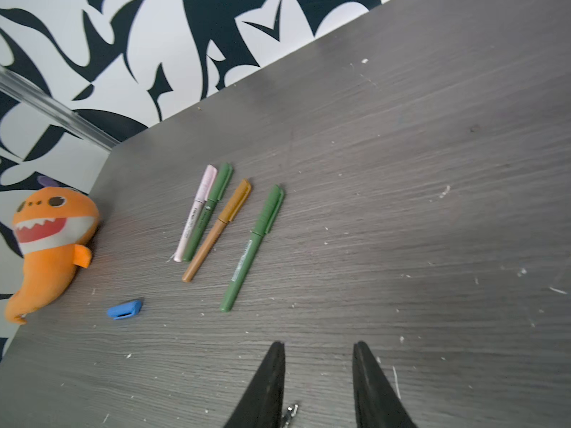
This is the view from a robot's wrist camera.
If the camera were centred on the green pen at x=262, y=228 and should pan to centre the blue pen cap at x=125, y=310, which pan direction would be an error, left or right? Right.
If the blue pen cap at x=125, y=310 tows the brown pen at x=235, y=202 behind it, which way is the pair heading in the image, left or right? Left.
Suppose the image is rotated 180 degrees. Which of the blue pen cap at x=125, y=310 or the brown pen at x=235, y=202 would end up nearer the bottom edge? The brown pen.
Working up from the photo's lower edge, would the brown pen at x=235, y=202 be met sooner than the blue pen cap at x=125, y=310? No.
